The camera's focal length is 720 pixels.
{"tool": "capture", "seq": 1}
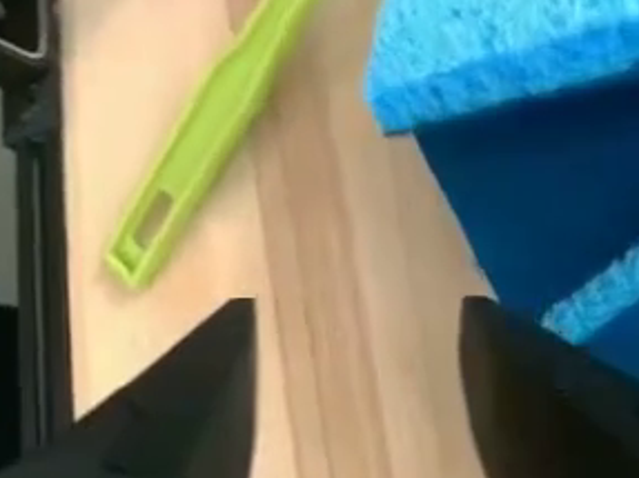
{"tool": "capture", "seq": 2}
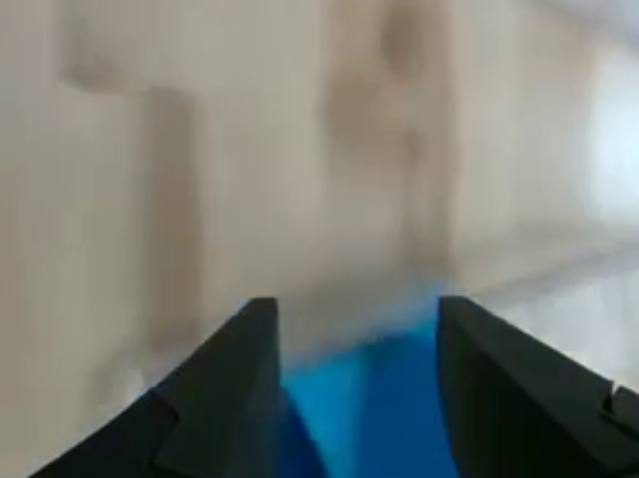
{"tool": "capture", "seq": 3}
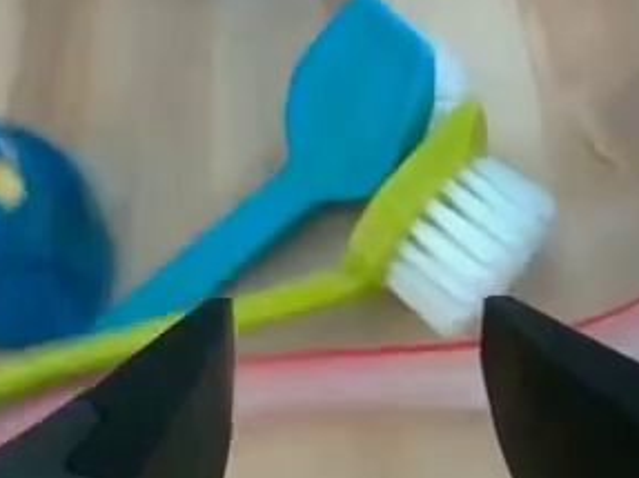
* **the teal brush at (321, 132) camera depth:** 17.3 centimetres
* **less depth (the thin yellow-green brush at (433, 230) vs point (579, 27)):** The thin yellow-green brush at (433, 230)
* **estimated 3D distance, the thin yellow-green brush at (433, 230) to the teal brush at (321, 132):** 4.6 centimetres
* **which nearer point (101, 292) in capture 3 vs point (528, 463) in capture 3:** Point (528, 463) in capture 3
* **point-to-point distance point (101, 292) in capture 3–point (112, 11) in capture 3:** 10.6 centimetres
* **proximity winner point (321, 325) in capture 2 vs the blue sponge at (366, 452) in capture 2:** The blue sponge at (366, 452) in capture 2
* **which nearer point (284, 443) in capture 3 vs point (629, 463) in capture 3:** Point (629, 463) in capture 3
